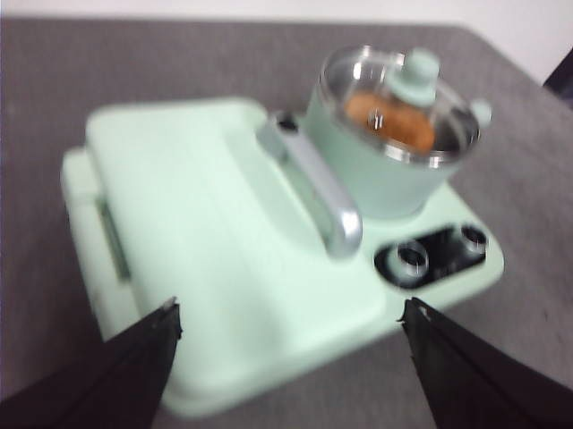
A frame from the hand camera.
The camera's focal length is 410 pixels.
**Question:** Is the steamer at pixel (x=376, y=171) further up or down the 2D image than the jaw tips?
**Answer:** Up

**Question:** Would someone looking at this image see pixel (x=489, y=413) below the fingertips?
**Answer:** Yes

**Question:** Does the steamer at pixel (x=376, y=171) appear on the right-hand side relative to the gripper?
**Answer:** Yes

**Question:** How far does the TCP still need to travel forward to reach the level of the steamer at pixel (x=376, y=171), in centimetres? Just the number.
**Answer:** 22.6

